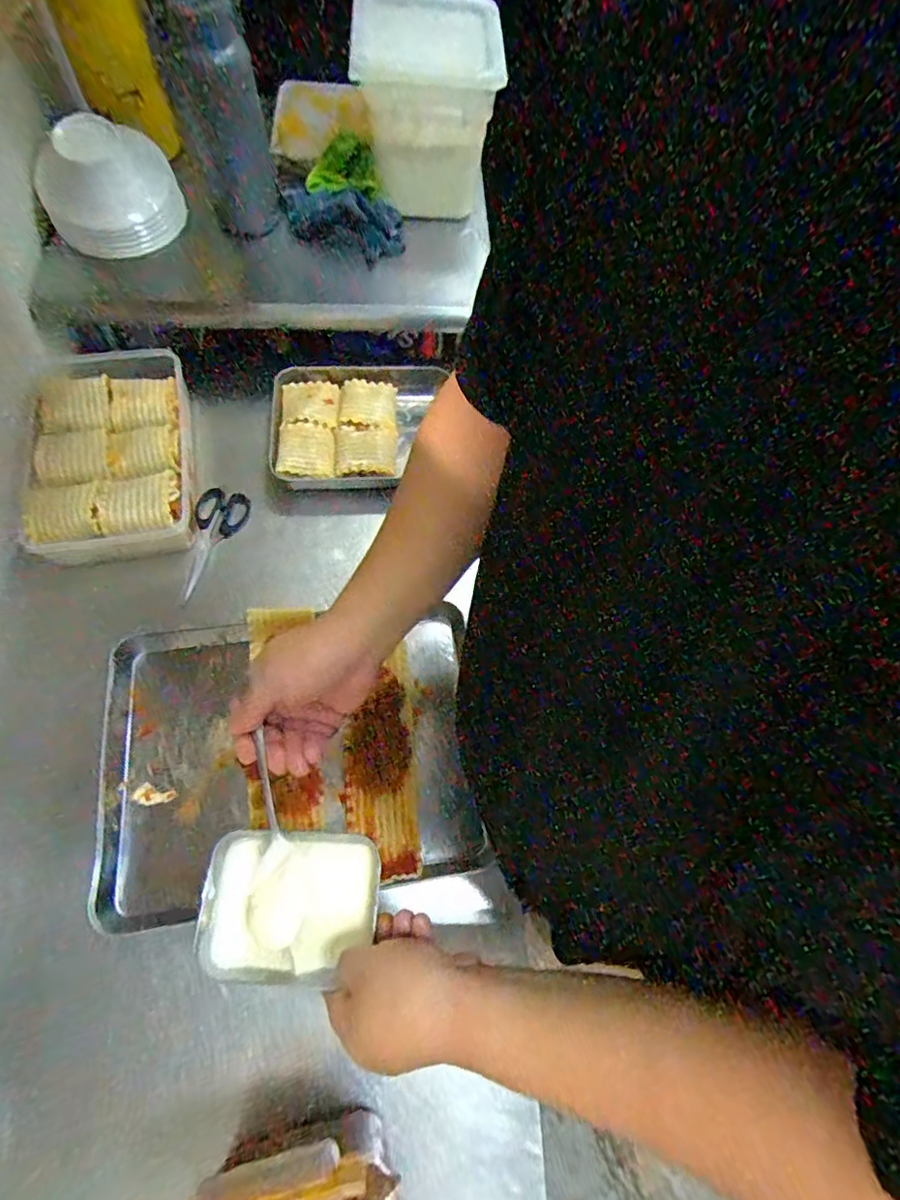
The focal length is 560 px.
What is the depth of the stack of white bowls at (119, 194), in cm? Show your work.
Edges: (34, 189), (181, 189)
Physical span ~ 19.4 cm
Apparent span = 181 - 34 = 147 px
Depth = focal length * physical span / apparent span = 560 * 19.4 / 147 = 73.9 cm
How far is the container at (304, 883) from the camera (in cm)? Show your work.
Edges: (199, 911), (378, 911)
Physical span ~ 13.8 cm
Apparent span = 378 - 199 = 179 px
Depth = focal length * physical span / apparent span = 560 * 13.8 / 179 = 43.2 cm
